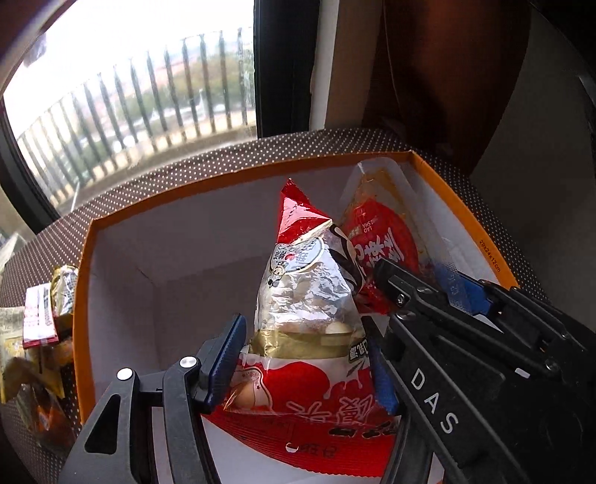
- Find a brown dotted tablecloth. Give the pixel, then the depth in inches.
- (149, 178), 13 inches
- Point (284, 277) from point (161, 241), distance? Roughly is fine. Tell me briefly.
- The distance is about 5 inches.
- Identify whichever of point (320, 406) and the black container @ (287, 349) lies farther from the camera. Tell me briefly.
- No black container in view, so I can't say.
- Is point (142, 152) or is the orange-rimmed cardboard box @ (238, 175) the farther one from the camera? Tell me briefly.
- Point (142, 152) is deeper.
